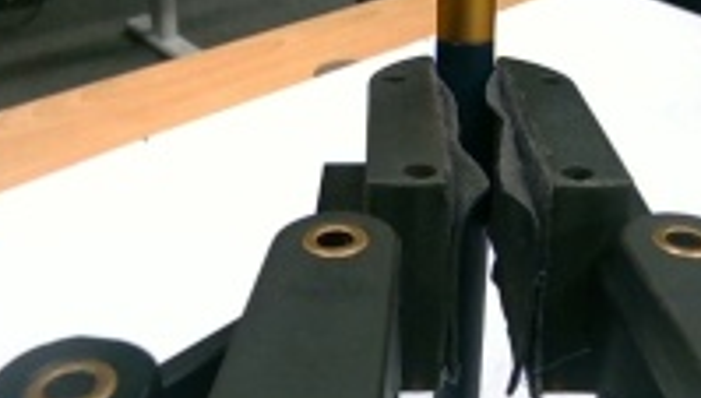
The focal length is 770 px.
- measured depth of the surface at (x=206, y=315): 28.4 cm.
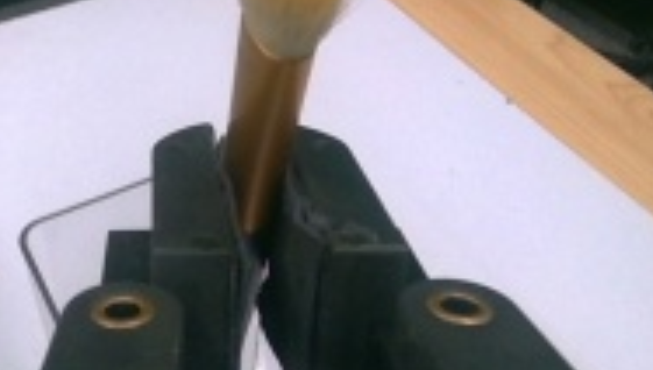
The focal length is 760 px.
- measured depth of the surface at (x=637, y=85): 49.4 cm.
